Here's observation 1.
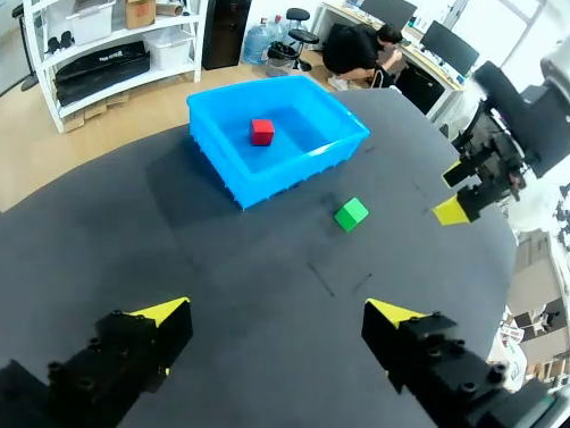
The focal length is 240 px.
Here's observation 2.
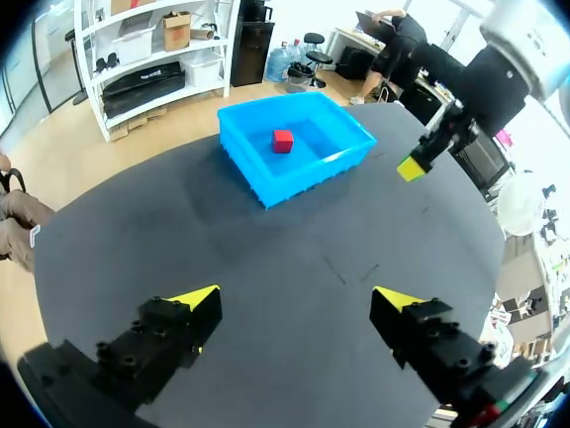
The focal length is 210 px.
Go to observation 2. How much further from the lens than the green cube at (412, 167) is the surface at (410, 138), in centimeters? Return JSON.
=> {"value_cm": 33.5}
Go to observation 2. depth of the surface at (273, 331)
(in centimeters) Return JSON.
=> {"value_cm": 21.8}
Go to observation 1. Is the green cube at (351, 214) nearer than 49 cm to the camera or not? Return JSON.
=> {"value": true}
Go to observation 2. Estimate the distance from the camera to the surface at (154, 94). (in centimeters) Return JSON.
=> {"value_cm": 116.8}
